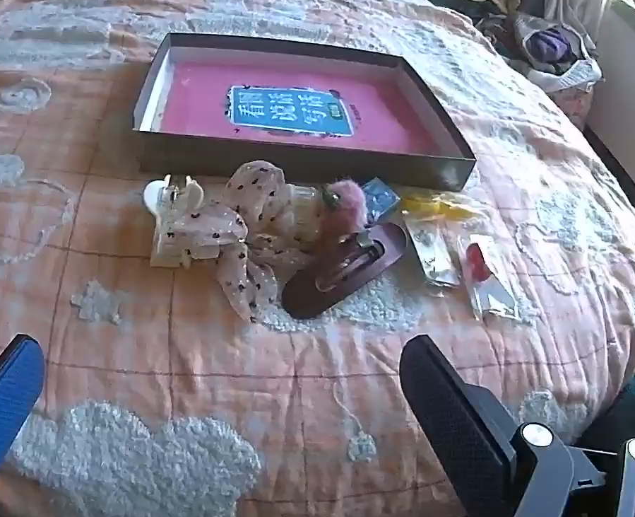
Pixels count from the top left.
**Question:** whether point (568, 269) is farther from the viewer than point (79, 43)
**Answer:** Nope.

**Question:** What's the 3D distance point (271, 47) to point (173, 129), in centimetres? Digits only.
**Answer:** 19.3

**Question:** depth of point (173, 129)
Measure in centimetres. Digits only.
**Answer:** 37.4

